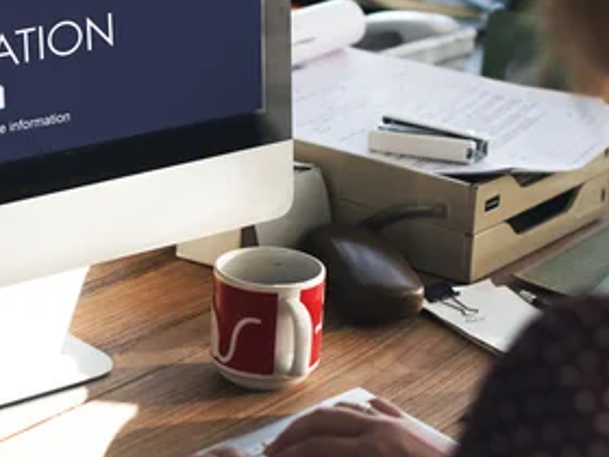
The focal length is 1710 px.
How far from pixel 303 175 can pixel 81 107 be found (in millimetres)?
309

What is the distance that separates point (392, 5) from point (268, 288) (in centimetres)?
95

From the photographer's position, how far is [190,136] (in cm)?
143

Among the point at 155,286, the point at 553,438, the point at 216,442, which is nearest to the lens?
the point at 553,438

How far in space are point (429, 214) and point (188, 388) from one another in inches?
13.3

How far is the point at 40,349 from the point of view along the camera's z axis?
1.41 meters

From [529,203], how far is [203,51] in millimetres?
409

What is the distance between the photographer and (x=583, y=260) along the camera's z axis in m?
1.68

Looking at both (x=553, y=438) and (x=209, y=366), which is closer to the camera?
(x=553, y=438)

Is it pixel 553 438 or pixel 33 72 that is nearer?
pixel 553 438

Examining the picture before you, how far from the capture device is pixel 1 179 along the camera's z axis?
4.35 feet

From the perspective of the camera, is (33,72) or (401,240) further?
(401,240)

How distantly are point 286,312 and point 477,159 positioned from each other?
34 centimetres

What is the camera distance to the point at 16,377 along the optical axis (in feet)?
4.49

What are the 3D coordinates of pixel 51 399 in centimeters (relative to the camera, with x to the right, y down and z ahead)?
(-20, 14, 136)

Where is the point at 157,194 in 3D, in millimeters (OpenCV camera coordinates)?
(-122, -28, 1418)

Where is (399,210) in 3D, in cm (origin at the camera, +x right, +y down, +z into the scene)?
(9, -2, 162)

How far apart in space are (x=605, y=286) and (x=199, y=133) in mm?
431

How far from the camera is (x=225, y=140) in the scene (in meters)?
1.45

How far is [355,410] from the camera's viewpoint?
1269 mm

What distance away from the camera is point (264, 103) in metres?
1.47

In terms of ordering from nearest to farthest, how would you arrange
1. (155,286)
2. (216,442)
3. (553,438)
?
(553,438) < (216,442) < (155,286)

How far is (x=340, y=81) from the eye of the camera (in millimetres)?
1844
